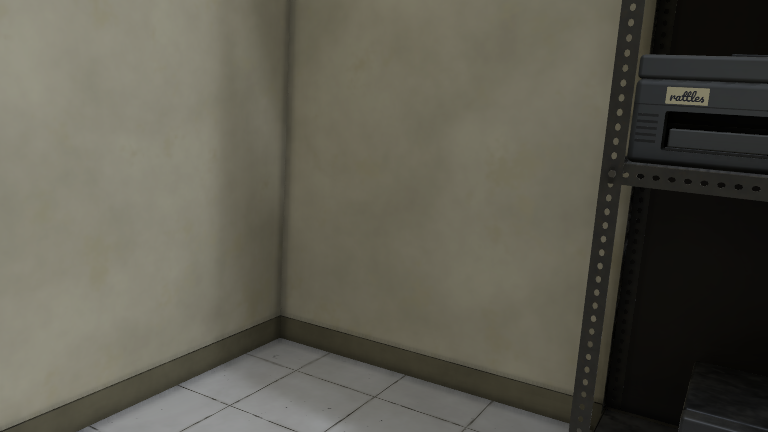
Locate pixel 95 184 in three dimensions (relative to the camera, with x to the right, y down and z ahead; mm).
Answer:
(-684, -75, 1526)

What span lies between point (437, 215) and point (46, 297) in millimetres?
1033

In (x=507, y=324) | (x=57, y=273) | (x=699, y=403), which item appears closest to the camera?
(x=699, y=403)

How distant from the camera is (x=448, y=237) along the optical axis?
1877 millimetres

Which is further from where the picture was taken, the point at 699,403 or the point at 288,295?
the point at 288,295

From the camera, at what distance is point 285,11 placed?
2.030m

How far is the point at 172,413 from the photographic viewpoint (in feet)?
5.529

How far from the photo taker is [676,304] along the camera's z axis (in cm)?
156.6

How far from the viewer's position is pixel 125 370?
168.3 centimetres

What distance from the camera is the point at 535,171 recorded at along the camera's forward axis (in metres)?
1.724

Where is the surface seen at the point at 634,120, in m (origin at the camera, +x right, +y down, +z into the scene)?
(0.470, -0.179, 1.207)

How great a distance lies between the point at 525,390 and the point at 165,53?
133.0 centimetres

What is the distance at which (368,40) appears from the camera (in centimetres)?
192.3

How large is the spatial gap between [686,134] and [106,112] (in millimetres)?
1261

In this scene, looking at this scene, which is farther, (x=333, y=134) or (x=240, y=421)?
(x=333, y=134)

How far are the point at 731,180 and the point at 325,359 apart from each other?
1368 mm

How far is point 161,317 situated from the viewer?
1765mm

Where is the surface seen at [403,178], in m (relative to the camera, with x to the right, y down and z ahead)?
(0.058, -0.112, 1.926)

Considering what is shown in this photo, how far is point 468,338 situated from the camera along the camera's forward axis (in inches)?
74.33

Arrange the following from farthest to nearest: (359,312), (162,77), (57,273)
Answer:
(359,312)
(162,77)
(57,273)

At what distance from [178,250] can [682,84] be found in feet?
4.311

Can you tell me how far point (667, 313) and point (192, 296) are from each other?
1.278 m

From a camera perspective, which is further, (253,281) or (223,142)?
(253,281)
